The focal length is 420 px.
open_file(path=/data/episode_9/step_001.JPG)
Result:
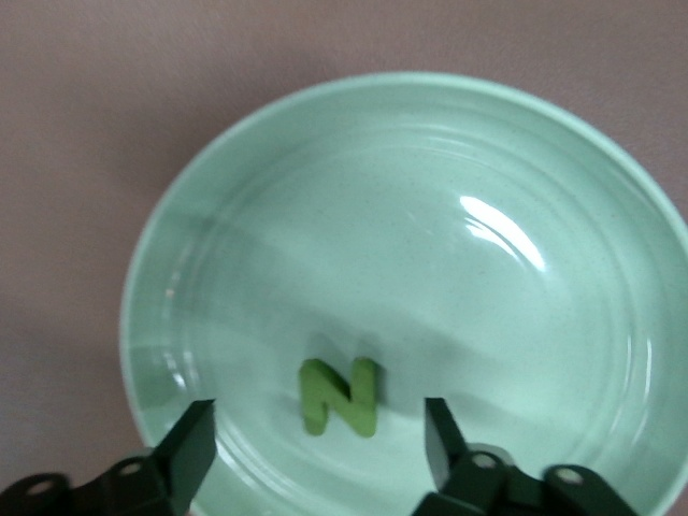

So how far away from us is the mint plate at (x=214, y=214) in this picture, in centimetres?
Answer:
14.7
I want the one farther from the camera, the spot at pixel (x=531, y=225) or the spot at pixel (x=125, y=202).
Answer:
spot at pixel (x=125, y=202)
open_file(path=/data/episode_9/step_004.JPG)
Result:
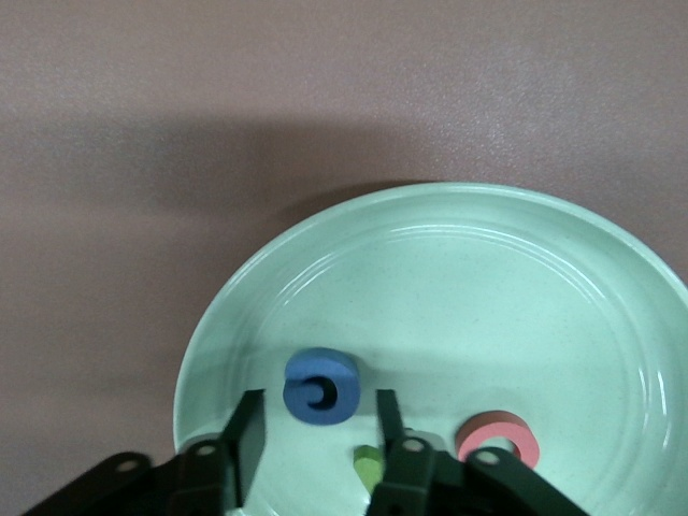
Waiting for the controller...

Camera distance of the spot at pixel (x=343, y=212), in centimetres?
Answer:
13.0
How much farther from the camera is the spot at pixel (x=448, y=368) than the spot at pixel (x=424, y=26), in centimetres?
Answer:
2.8
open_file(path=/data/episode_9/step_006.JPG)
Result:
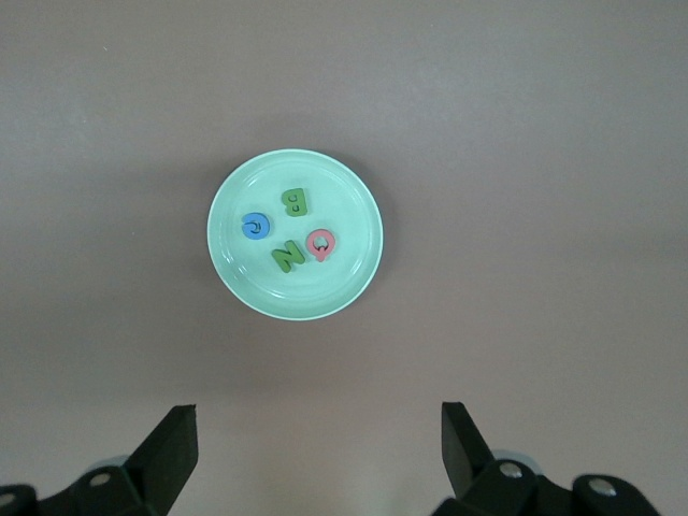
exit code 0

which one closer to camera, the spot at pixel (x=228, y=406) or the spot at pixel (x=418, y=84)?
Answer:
spot at pixel (x=418, y=84)
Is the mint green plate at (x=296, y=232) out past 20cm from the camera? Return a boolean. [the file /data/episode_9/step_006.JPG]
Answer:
True
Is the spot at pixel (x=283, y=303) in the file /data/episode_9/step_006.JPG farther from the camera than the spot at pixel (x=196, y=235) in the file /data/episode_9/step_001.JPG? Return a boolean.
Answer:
True
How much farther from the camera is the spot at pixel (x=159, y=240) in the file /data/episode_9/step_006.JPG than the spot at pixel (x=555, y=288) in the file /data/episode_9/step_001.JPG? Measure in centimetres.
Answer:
35.0
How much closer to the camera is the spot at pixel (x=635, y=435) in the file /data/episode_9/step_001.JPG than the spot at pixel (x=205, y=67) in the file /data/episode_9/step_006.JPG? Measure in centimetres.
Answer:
29.7
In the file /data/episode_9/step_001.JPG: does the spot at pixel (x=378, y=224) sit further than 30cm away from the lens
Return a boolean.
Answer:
False
